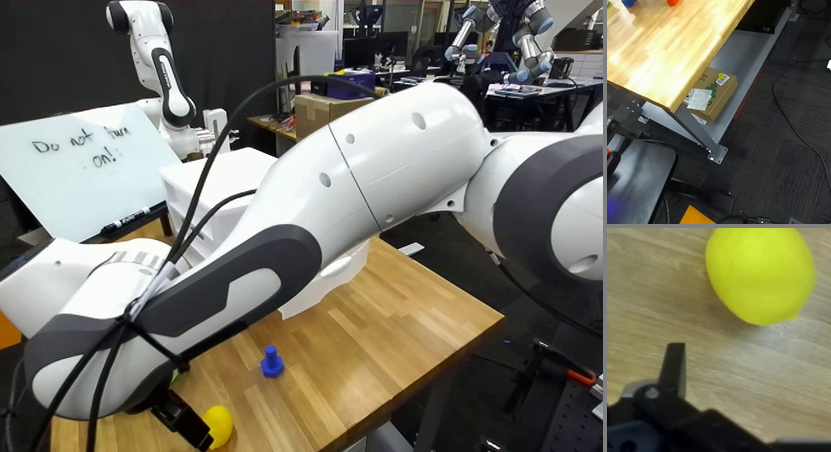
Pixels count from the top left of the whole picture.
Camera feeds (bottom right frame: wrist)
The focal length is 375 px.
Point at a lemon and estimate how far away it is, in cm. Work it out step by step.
Pixel: (760, 268)
Edge pixels: (708, 277), (812, 258)
Span in pixels = sqrt((812 - 708)^2 + (277 - 258)^2) = 106 px
Real span ≈ 5.1 cm
Distance from the camera = focal length * real span / span in pixels = 375 * 5.1 / 106 = 18.0 cm
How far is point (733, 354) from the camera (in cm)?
22.5
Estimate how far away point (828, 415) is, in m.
0.247
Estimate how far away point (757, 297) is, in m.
0.175
